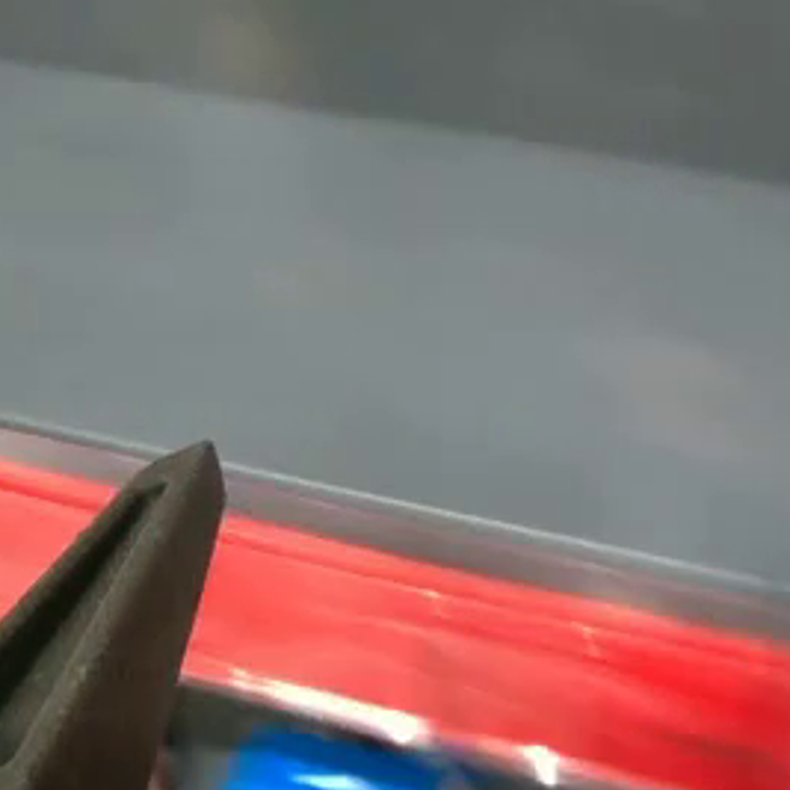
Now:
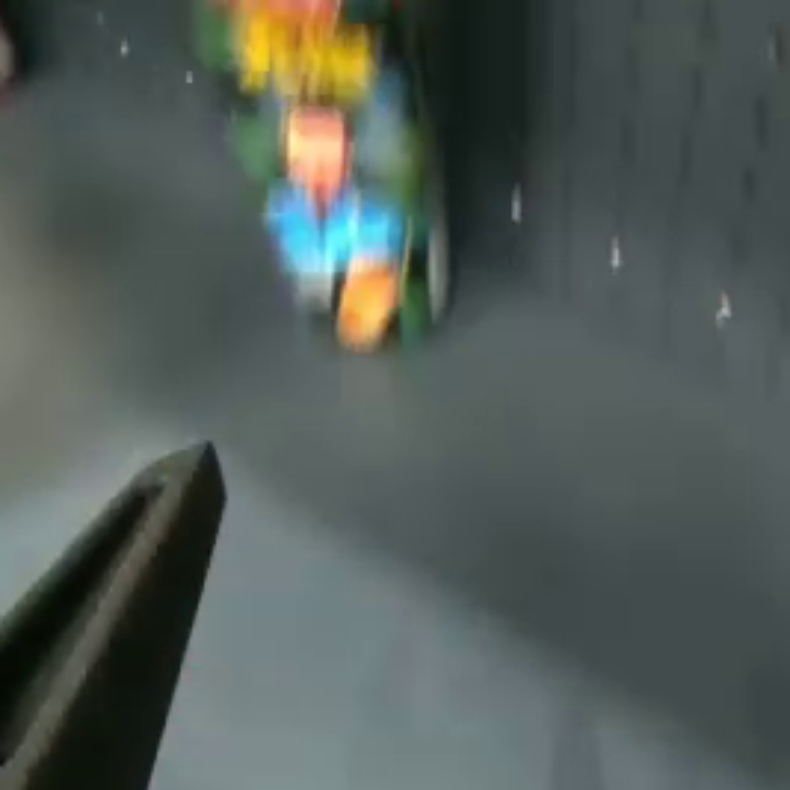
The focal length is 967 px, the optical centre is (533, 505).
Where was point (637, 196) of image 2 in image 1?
out of view
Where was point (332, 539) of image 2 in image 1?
[223, 94]
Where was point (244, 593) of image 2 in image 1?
[127, 156]
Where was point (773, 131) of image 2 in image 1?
out of view
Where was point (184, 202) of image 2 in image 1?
out of view
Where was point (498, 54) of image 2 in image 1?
out of view
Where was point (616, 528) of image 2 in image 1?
[556, 29]
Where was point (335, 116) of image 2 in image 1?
out of view
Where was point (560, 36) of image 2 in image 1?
out of view
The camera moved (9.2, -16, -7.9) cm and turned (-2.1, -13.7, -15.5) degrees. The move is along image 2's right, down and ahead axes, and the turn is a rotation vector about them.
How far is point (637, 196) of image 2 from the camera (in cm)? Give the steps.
Match in image 1: out of view, so can't triangulate
Estimated depth ~ 38.1 cm
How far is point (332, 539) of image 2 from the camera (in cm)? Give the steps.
Match in image 1: (223, 94)
Lens distortion: small
Without the rotation = (223, 94) rotated by (2.1, 13.7, 15.5) degrees = (580, 29)
Shift in y = 29 - 539 = -510 px
Pixels from centre = 29 - 505 = -476 px
Depth = (focal length * move down - pixels from centre * move ahead) / shift = (967 * (-16) - (-476) * (-7.9)) / (-510) = (-15472 - 3760.4) / (-510) = -19232.4 / (-510) = 37.7 cm
